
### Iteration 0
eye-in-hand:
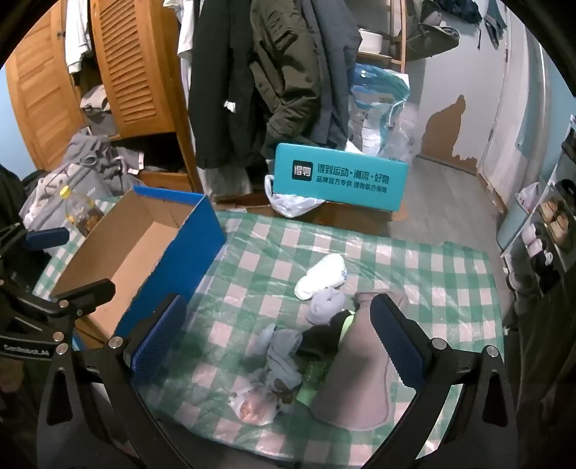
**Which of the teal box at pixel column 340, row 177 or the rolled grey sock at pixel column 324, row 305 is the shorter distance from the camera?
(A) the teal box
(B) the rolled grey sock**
B

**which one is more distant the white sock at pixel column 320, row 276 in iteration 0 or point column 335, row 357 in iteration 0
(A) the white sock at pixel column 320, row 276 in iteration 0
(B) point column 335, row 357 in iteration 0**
A

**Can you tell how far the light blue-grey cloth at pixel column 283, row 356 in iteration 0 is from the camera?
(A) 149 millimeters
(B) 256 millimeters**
B


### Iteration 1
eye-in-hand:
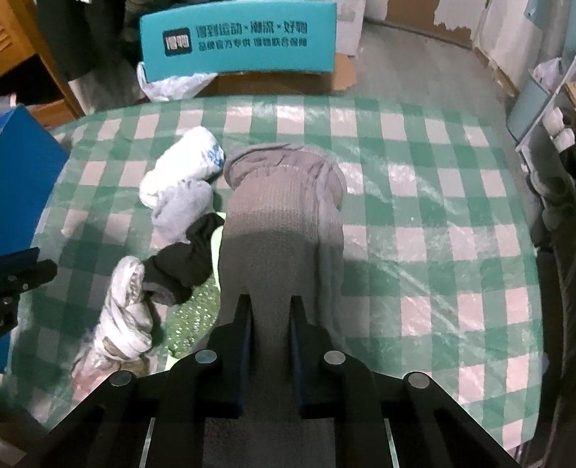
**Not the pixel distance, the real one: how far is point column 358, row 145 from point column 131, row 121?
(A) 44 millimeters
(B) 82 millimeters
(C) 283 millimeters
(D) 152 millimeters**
C

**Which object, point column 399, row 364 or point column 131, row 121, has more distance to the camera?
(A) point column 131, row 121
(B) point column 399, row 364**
A

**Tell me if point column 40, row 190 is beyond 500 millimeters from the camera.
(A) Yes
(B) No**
B

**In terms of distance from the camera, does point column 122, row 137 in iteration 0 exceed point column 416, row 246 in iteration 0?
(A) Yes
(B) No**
A


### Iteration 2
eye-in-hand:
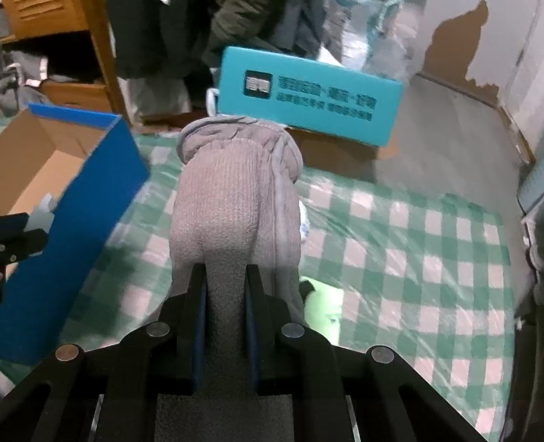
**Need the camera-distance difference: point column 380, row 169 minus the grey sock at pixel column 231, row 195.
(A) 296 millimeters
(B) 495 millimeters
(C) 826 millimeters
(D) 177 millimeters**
C

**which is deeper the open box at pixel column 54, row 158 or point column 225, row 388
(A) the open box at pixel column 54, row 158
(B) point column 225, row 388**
A

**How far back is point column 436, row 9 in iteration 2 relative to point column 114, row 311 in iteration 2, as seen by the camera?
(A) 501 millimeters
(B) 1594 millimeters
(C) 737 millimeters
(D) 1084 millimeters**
C

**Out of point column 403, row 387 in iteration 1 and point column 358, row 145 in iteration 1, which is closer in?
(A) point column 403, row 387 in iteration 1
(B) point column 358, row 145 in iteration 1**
A

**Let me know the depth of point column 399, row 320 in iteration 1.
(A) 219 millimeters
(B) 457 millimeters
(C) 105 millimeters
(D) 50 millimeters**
A

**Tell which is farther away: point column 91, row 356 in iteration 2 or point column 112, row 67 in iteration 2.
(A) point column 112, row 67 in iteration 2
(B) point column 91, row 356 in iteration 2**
A

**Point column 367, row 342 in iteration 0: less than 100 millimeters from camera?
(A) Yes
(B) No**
B

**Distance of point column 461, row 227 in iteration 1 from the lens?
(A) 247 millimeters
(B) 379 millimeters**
A

